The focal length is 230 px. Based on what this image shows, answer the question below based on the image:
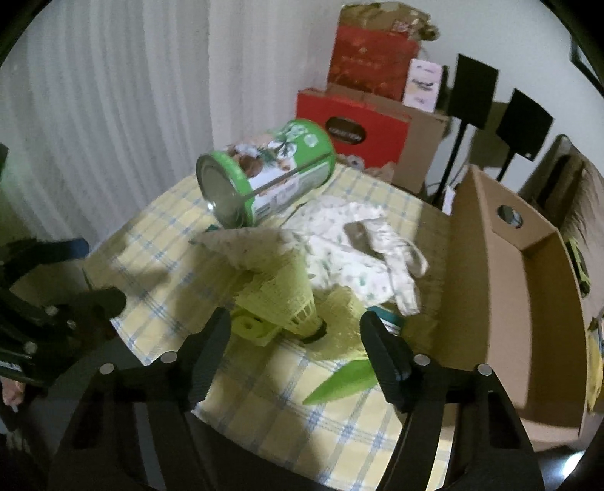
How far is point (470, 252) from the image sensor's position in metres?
0.195

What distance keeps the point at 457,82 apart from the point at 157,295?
839 mm

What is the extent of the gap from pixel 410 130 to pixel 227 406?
693mm

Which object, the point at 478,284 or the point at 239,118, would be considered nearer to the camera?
the point at 478,284

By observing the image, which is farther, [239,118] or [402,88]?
[402,88]

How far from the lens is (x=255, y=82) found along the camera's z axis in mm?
374

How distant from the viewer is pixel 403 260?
192 millimetres

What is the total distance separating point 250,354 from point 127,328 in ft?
0.423

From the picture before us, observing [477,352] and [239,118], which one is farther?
[239,118]

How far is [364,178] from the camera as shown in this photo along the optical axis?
0.357 metres

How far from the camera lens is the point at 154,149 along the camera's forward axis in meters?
0.386

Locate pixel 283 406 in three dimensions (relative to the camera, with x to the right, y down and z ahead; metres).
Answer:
(-0.010, 0.120, 0.151)

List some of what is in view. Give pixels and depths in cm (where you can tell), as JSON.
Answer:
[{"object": "yellow-green shuttlecock", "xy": [291, 298], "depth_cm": 15.4}, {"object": "checked bench", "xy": [264, 389], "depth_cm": 15.8}, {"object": "printed white cloth", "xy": [347, 242]}, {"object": "green tin", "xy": [264, 174], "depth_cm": 20.8}]

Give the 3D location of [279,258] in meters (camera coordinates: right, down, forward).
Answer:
(-0.012, 0.006, 0.171)

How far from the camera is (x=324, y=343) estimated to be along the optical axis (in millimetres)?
170

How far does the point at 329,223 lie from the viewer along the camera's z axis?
9.22 inches

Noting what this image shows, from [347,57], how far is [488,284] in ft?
2.161

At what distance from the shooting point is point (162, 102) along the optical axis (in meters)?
0.315
